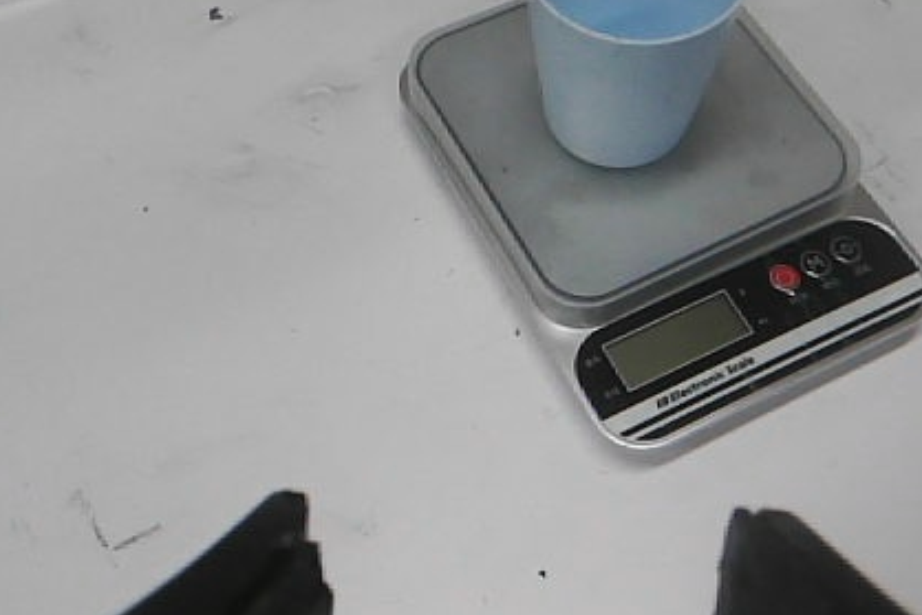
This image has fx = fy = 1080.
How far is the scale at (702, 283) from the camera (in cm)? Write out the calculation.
True size: about 14.4 cm
Edge pixels: (511, 274), (817, 101)
Apparent size = sqrt((817 - 511)^2 + (274 - 101)^2) = 352 px
Distance = focal length * true size / apparent size = 1080 * 14.4 / 352 = 44.2 cm
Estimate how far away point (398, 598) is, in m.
0.37
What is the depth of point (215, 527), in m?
0.39
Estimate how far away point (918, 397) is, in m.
0.41
